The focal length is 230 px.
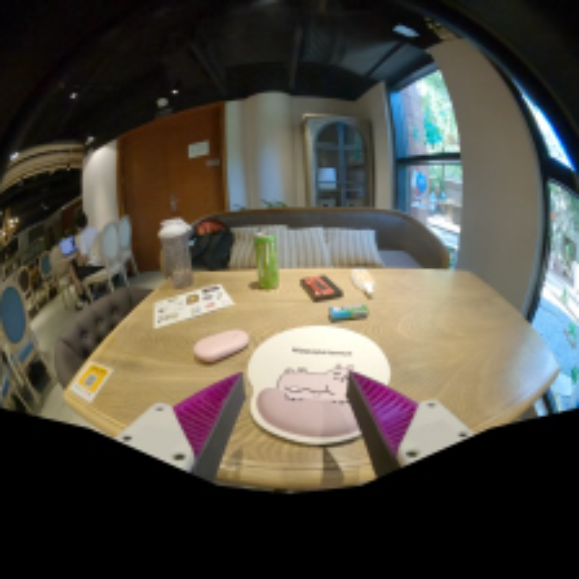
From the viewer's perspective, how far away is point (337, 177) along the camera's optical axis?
2.47 meters

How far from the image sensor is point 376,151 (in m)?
2.23

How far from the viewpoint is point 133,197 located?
2.78 m

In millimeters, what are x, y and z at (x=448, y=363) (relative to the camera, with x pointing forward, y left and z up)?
(311, -282, -132)

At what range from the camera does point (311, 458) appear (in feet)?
0.67

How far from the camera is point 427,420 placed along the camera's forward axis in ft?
0.25

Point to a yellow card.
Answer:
(94, 378)

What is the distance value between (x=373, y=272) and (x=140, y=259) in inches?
147.66

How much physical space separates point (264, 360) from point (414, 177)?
2.33 m

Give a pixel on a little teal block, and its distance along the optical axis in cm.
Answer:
(347, 311), 46.0 cm

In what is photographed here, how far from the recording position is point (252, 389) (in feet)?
1.03

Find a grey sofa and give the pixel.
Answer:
[324,218]

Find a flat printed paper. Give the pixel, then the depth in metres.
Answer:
[192,306], 0.552 metres

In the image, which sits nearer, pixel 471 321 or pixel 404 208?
pixel 471 321

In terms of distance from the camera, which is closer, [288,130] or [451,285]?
[451,285]

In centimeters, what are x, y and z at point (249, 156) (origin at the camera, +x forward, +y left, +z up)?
(267.4, 55.2, 181.2)

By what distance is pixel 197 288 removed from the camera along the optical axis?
0.66m

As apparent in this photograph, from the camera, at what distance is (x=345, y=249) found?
1352mm

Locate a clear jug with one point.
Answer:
(177, 249)

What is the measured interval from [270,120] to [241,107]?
52.1 centimetres

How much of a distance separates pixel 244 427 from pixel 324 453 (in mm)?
108

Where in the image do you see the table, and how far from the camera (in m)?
[440, 324], 0.414 m

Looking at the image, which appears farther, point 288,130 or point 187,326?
point 288,130
